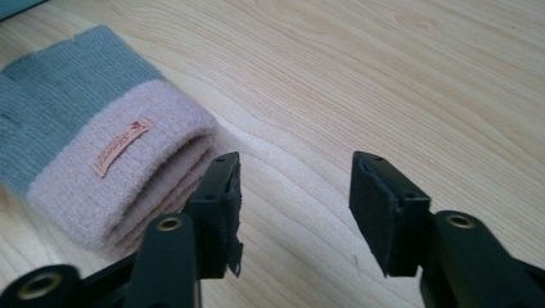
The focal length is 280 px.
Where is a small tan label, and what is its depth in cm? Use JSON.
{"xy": [143, 125], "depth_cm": 12.8}
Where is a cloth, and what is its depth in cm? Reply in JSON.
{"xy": [88, 98], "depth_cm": 17.4}
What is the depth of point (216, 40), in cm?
21.7
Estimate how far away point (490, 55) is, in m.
0.219
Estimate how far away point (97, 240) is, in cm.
11.1
